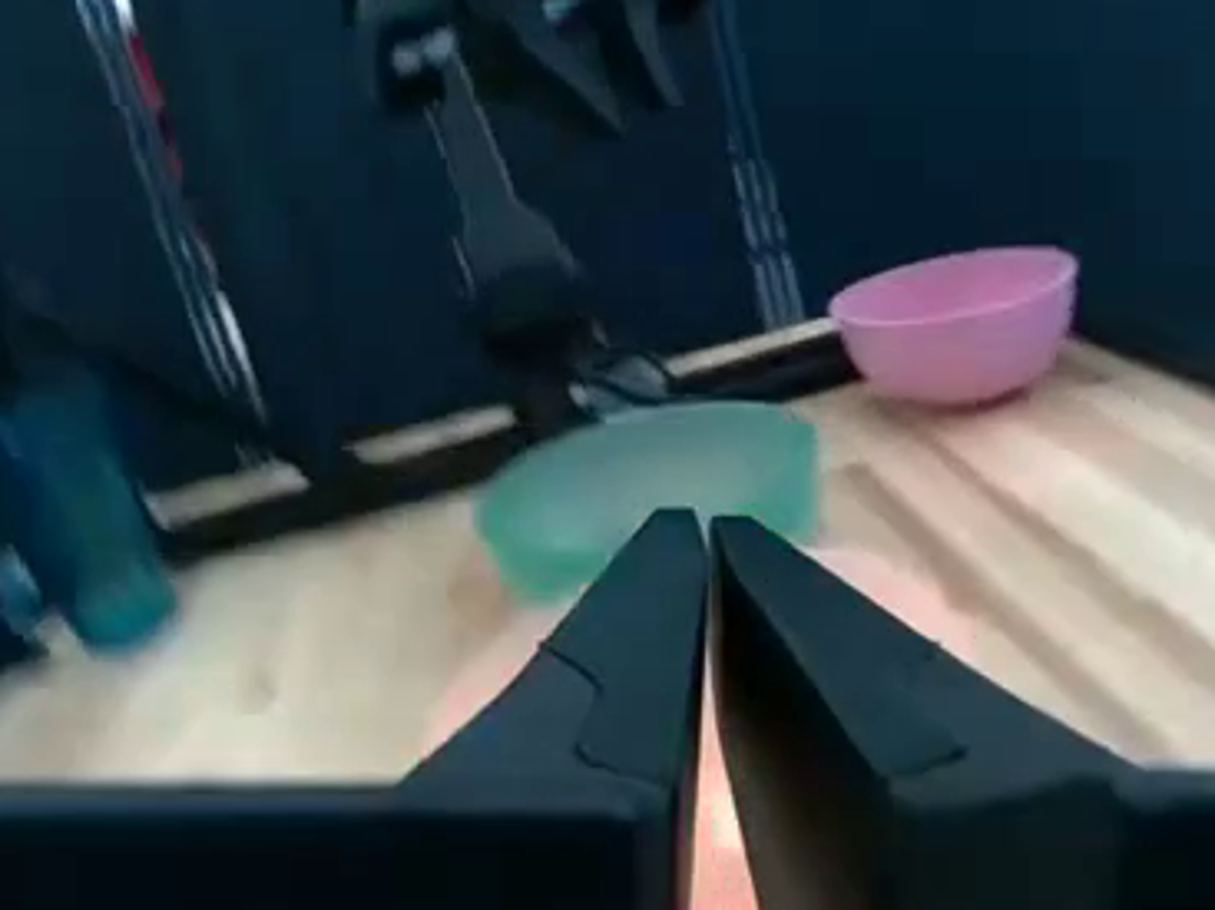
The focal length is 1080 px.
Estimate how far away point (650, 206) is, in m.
1.649
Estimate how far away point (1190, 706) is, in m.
0.364
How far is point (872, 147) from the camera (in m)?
1.649
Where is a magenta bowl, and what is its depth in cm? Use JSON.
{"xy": [955, 322], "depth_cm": 64.0}
